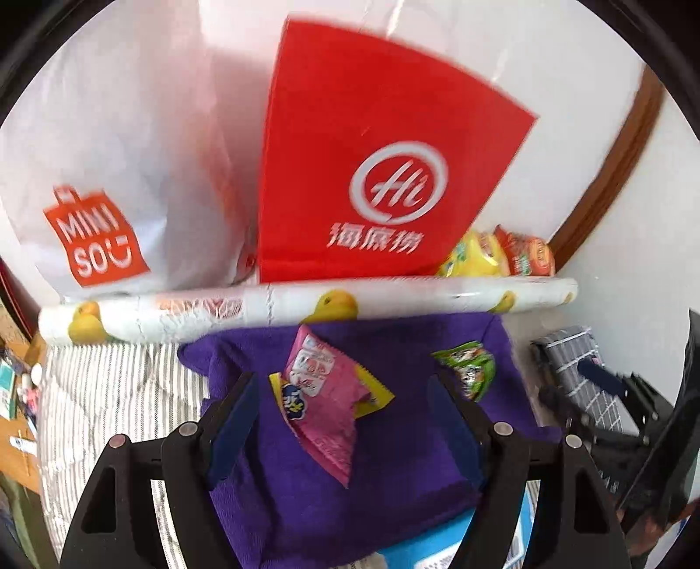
> Distance of the surface at (235, 204) from the lens?
23.2 cm
> Relative to the camera, is the surface at (475, 124) nearer than the surface at (247, 88)? True or false?
True
> How much distance lies between the surface at (468, 471) and the surface at (475, 124), point to point?
22.8 cm
